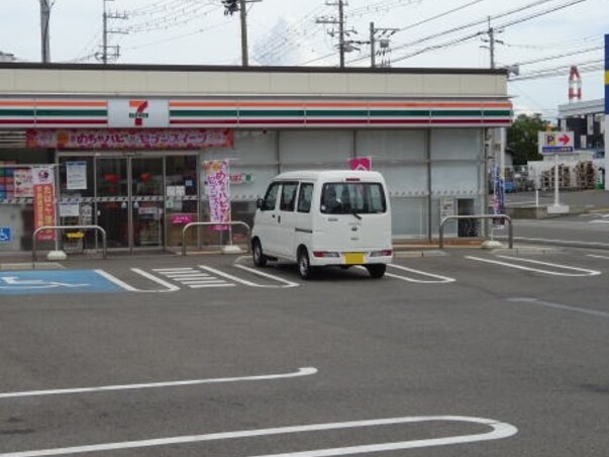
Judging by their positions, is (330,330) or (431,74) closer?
(330,330)

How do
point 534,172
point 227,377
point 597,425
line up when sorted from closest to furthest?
1. point 597,425
2. point 227,377
3. point 534,172

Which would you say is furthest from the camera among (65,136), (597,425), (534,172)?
(534,172)

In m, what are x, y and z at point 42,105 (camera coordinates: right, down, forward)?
(-5.77, -2.71, 21.28)

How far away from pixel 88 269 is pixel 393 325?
863 centimetres

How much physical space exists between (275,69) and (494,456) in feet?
59.5

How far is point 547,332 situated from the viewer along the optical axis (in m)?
11.7

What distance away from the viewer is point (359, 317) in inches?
507

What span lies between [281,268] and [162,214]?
4.43 metres

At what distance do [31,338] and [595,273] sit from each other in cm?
1180

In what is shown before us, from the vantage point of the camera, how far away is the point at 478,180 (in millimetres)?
25605

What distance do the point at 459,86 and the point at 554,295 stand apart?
10.6 meters

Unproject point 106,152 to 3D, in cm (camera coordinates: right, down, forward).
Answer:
(-456, -176, 2232)

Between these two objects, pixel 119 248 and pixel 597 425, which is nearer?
pixel 597 425

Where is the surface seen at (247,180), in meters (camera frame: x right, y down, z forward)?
(-1.37, -1.16, 23.59)

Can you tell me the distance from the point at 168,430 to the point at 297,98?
56.3ft

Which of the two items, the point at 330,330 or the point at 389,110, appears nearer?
the point at 330,330

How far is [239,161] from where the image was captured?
928 inches

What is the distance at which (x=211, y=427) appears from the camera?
6923 mm

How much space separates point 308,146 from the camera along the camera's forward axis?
24300 mm

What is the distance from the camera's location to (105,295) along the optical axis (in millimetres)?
15179

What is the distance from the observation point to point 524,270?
19.3m

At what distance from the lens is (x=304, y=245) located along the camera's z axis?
17530 millimetres
